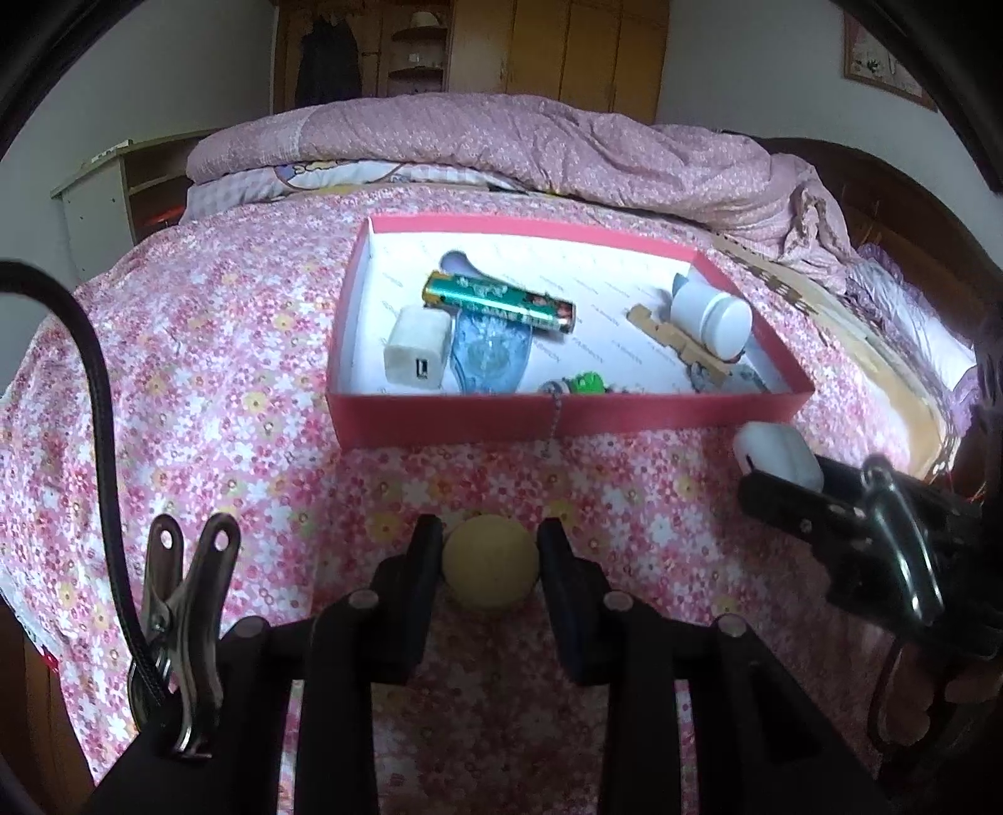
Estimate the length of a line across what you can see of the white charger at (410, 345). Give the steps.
Real span ≈ 2.8 cm
Endpoints: (387, 340), (448, 354)
Span in the image = sqrt((448 - 387)^2 + (354 - 340)^2) = 63 px
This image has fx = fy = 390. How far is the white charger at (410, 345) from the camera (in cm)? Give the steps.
Distance from the camera = focal length * real span / span in the image = 390 * 2.8 / 63 = 17.3 cm
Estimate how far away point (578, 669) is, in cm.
6.4
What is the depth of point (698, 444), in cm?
18.3
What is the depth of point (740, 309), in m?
0.190
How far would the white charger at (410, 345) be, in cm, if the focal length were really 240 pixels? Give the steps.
Distance from the camera = focal length * real span / span in the image = 240 * 2.8 / 63 = 10.7 cm
